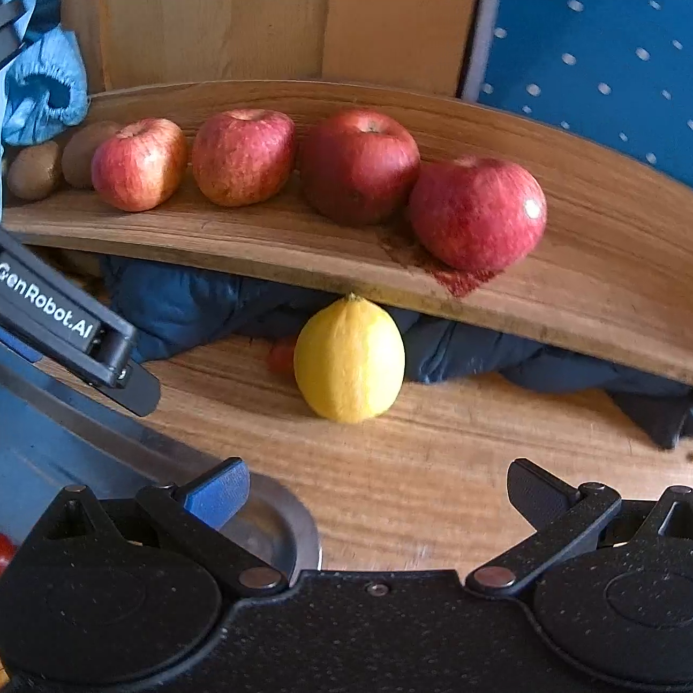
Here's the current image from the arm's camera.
Q1. Of the kiwi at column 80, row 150 or the lemon, which one would someone be wrong to call the one on the left in this photo?
(A) the kiwi
(B) the lemon
A1. B

Q2. If the picture were mirrored vertically, on which side of the kiwi would the lemon show up, right or left?
(A) right
(B) left
A2. A

Q3. Would a line sliding down from the top of the photo reach the lemon before the kiwi?
(A) yes
(B) no
A3. B

